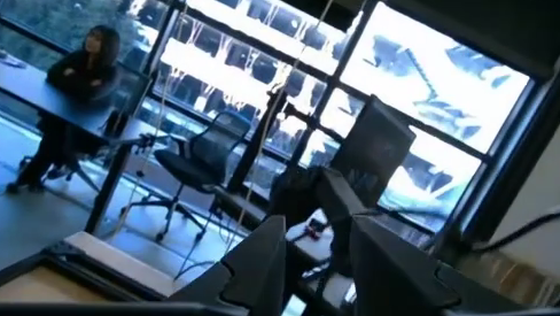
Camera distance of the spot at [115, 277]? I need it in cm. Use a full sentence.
The spot at [115, 277] lies at roughly 79.8cm from the camera.
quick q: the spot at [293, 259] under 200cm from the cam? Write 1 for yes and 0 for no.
1
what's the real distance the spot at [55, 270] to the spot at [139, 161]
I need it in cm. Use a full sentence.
Measured point to point, the spot at [55, 270] and the spot at [139, 161] are 203.8cm apart.
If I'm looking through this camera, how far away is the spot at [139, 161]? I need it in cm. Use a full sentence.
The range from the camera to the spot at [139, 161] is 269.9cm.
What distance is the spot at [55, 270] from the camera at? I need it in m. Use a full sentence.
Relative to the camera, the spot at [55, 270] sits at a depth of 0.751m.
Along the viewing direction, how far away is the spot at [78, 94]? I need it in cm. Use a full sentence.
From the lens, the spot at [78, 94] is about 246.8cm away.
